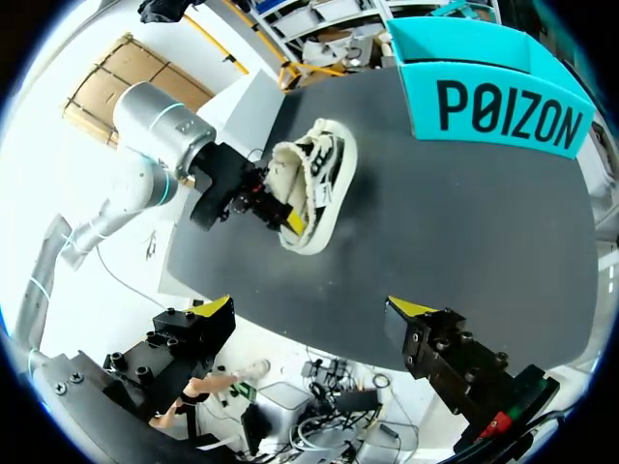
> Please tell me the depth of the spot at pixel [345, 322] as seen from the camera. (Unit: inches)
Approximately 11 inches.
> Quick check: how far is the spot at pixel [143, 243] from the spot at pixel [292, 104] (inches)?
Close to 56 inches.
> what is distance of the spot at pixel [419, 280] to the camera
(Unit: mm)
242 millimeters, roughly.
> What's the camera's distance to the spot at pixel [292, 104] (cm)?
Its depth is about 54 centimeters.
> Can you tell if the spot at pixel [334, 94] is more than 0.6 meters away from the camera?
No.
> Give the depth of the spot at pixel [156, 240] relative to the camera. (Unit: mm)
Close to 1169 millimeters.
